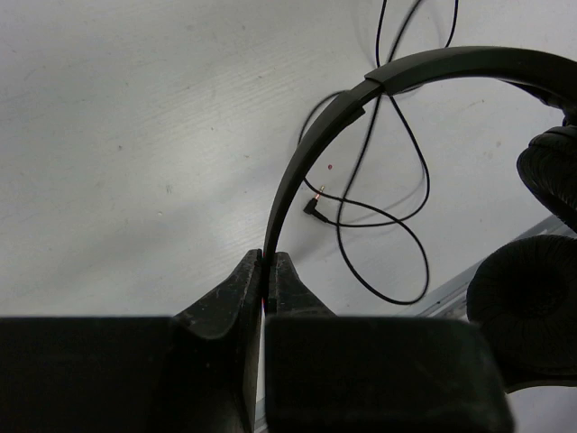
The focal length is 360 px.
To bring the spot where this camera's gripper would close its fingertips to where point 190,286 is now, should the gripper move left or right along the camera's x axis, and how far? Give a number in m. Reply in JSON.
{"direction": "left", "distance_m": 0.068}

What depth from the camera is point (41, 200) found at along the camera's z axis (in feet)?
0.81

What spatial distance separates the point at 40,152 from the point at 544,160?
289mm

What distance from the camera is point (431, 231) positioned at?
35.0cm

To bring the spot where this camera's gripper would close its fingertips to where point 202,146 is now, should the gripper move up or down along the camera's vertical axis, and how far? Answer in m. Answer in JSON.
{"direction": "up", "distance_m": 0.074}

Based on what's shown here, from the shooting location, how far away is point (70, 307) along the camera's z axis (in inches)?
10.22

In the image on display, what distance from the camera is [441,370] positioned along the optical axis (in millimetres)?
32

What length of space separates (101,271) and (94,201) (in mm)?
52

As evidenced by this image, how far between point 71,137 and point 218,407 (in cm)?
24.7

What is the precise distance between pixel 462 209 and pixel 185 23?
0.30 metres

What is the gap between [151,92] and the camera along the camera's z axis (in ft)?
0.85

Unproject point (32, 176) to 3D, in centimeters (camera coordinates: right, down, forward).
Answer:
(-17.2, -3.0, 24.3)

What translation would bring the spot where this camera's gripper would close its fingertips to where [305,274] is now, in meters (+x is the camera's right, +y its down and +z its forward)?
(0.026, 0.032, 0.164)

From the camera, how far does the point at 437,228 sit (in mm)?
352

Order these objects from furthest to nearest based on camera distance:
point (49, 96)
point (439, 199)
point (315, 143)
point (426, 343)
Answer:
point (439, 199), point (49, 96), point (315, 143), point (426, 343)

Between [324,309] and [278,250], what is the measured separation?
21.8 centimetres

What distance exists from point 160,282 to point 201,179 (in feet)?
0.29

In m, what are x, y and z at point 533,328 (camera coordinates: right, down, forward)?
(0.109, 0.047, 0.152)

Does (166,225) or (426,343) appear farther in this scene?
(166,225)

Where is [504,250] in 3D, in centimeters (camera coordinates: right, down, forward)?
(10.5, 1.4, 16.6)

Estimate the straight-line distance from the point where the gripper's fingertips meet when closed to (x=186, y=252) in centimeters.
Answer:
14.9

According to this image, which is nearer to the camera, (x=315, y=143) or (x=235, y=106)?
(x=315, y=143)

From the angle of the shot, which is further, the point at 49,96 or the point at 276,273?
the point at 49,96

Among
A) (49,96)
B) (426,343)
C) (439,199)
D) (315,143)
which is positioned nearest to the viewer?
(426,343)

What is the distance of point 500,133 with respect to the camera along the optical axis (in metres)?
0.36

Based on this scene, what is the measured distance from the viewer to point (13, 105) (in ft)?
0.77

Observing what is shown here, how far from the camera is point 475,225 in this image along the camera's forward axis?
36.6 centimetres
